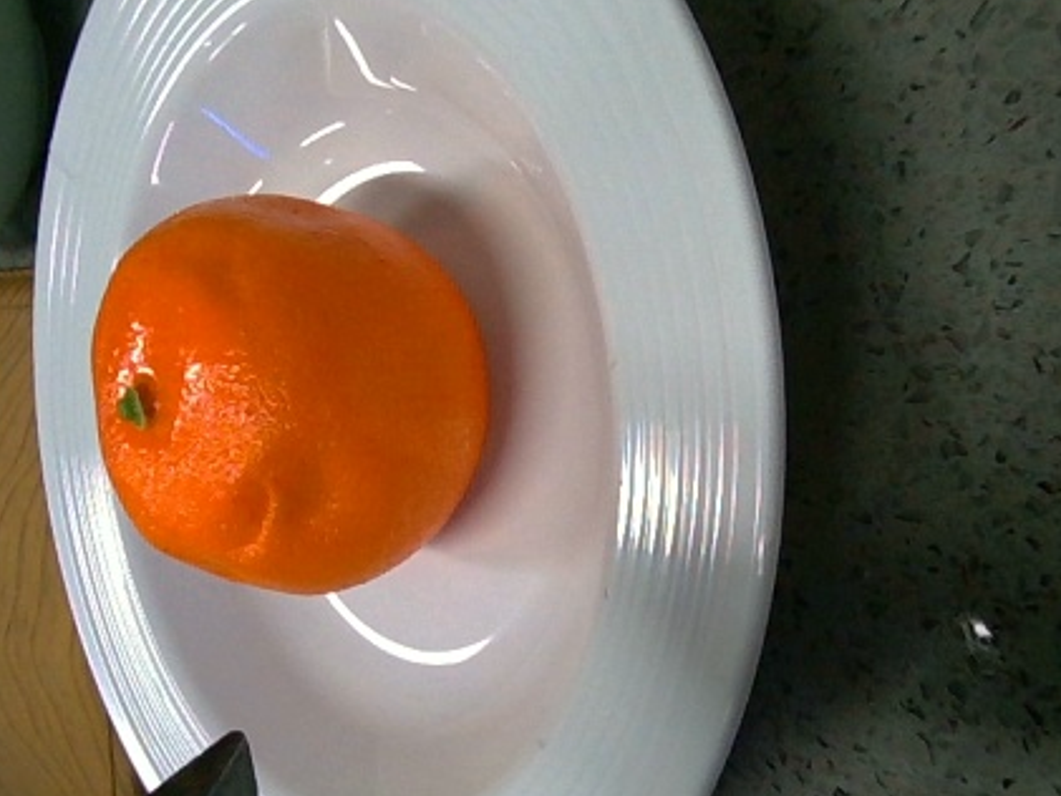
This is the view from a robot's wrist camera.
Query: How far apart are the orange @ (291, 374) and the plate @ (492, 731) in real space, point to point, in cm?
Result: 7.5 centimetres.
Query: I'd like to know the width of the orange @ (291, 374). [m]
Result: 0.070 metres.
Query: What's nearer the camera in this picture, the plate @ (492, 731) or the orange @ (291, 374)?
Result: The orange.
